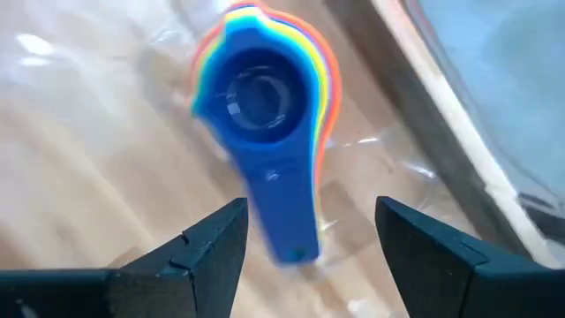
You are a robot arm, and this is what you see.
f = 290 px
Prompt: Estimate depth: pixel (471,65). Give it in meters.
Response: Maybe 0.209 meters.

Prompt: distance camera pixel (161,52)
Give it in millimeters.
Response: Close to 210 millimeters.

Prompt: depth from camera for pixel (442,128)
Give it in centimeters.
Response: Close to 20.6 centimeters.

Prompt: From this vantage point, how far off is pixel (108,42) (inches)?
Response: I'd say 8.2 inches.

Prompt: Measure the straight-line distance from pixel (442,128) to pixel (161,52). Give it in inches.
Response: I get 8.4 inches.

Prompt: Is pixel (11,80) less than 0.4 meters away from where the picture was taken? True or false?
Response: true

